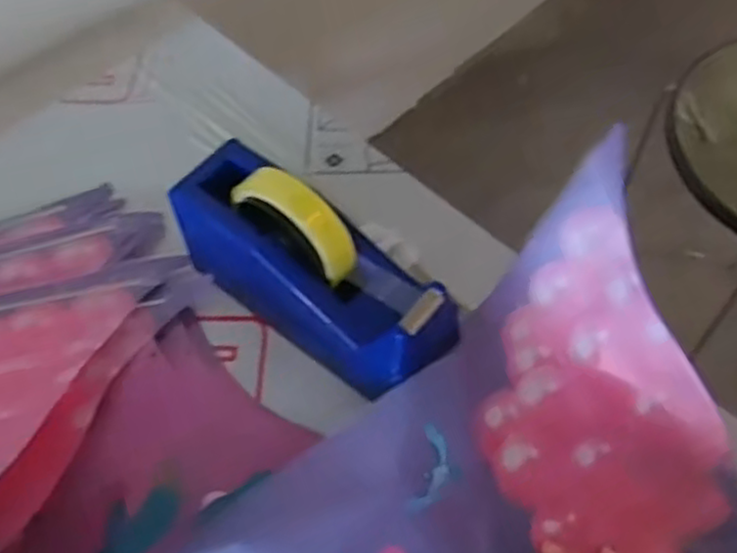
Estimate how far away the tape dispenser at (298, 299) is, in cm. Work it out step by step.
Endpoints: (183, 178), (432, 361)
Physical size ≈ 20.7 cm
Apparent size = √((432 - 183)² + (361 - 178)²) = 309 px
Focal length ≈ 740 px
Depth = focal length · physical size / apparent size = 740 · 20.7 / 309 = 49.6 cm
